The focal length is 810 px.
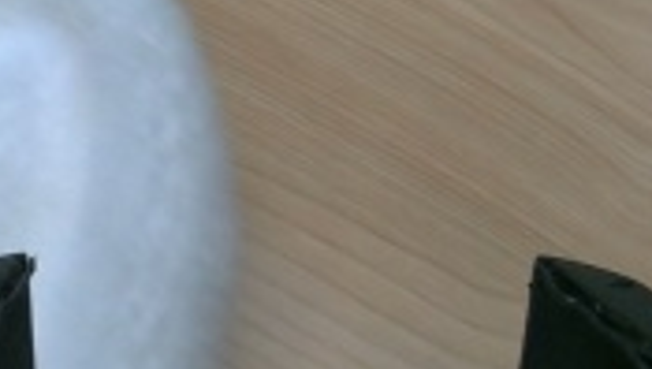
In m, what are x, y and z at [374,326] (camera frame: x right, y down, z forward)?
(0.011, 0.034, 0.194)

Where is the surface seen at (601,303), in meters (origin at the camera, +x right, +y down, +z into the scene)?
(0.028, 0.012, 0.088)

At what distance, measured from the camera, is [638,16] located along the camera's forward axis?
0.854 feet

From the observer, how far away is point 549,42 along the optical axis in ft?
0.81

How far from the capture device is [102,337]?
0.16m

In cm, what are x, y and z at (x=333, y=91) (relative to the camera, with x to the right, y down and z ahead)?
(0.1, -2.5, 22.6)

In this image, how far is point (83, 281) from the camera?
0.17 metres

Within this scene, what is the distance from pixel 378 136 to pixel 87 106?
0.254 feet

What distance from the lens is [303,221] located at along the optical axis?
0.20 m

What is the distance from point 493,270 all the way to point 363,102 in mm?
56

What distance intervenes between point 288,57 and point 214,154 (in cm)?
4.3

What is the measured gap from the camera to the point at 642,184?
0.23 m

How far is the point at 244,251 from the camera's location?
0.20m

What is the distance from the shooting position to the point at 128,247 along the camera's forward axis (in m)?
0.17

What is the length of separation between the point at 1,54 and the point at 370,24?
0.340 ft

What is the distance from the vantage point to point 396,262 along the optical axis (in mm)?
203

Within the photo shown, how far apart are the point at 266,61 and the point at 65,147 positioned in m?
0.07

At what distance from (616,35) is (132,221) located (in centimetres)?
15.7
